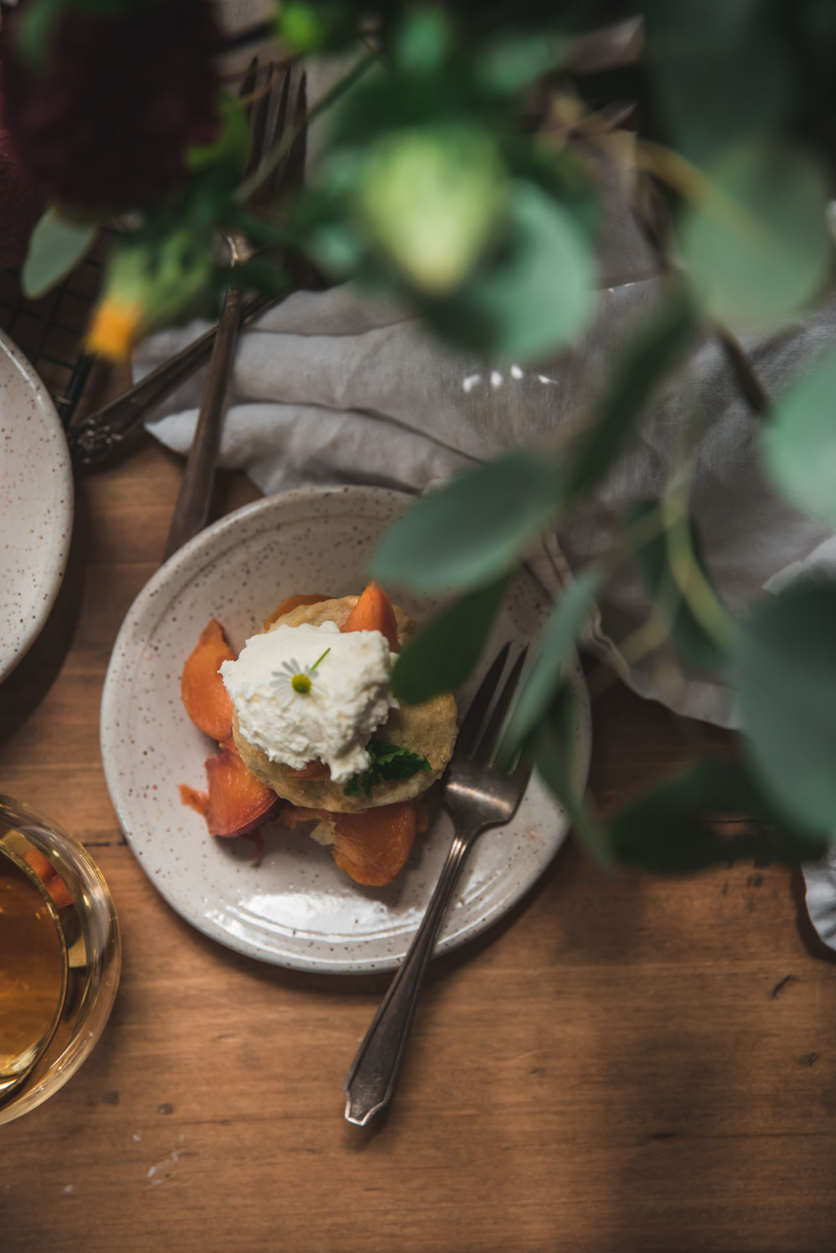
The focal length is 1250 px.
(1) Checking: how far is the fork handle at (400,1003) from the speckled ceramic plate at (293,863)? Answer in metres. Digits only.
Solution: 0.06
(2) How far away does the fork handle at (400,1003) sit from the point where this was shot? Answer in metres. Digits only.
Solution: 0.43
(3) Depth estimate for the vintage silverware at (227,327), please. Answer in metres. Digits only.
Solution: 0.44
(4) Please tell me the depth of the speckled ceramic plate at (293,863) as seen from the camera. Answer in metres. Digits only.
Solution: 0.45
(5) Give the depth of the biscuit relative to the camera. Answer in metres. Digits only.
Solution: 0.41
